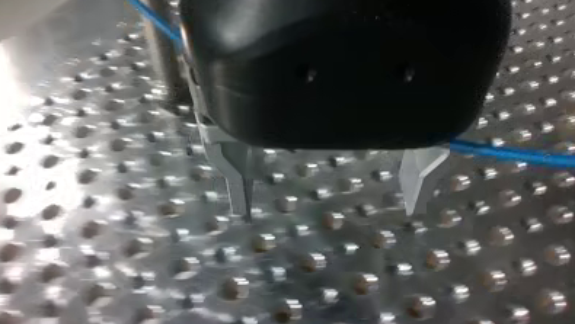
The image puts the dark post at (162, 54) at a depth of 20 cm.
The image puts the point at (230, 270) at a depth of 16 cm.
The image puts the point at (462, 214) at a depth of 17 cm.
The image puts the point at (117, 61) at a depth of 24 cm.
